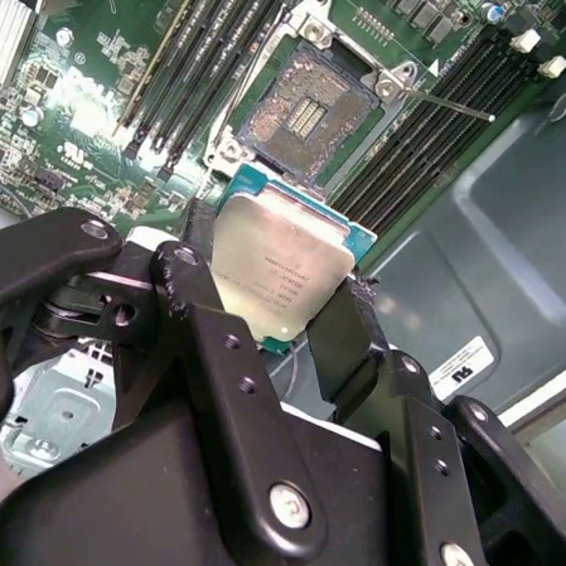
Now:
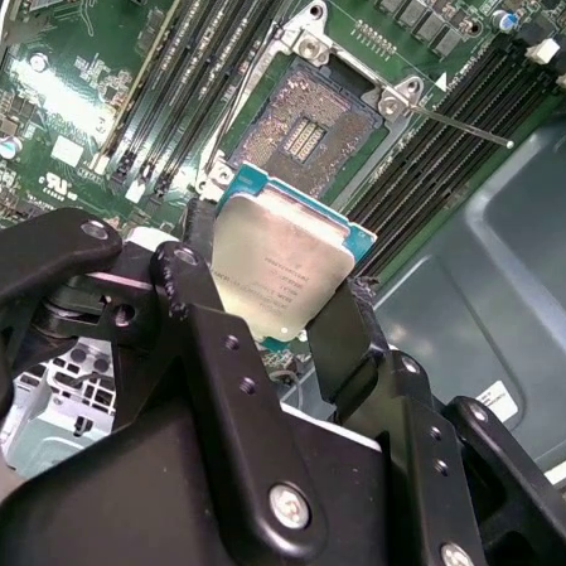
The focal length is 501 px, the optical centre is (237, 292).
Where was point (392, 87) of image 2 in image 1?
[389, 71]
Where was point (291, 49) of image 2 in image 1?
[298, 32]
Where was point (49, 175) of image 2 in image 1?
[67, 145]
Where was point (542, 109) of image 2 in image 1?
[524, 96]
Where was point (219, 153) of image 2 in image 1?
[228, 128]
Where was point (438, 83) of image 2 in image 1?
[430, 69]
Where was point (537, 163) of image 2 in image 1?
[519, 146]
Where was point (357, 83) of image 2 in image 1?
[356, 66]
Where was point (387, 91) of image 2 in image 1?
[384, 74]
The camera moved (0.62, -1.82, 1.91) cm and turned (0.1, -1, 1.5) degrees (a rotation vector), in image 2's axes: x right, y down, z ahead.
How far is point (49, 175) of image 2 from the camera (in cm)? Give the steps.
In image 1: (67, 145)
Lens distortion: small
Corrected for the turn = (67, 145) rotated by (-0.1, 1, -1.5) degrees = (73, 151)
Parallax in x = 73 - 49 = 24 px
Pixels from centre = 73 - 237 = -164 px
Depth = (focal length · move right - pixels from centre · move ahead) / parallax = (501 · 0.62 - (-164) · 1.91) / 24 = (310.62 - (-313.24)) / 24 = 623.86 / 24 = 26.0 cm
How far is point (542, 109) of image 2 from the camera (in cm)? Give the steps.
In image 1: (524, 96)
Lens distortion: small
Corrected for the turn = (524, 96) rotated by (-0.1, 1, -1.5) degrees = (530, 87)
Parallax in y = 87 - 109 = -22 px
Pixels from centre = 87 - 292 = -205 px
Depth = (focal length · move down - pixels from centre · move ahead) / parallax = (501 · (-1.82) - (-205) · 1.91) / (-22) = (-911.82 - (-391.55)) / (-22) = -520.27 / (-22) = 23.6 cm
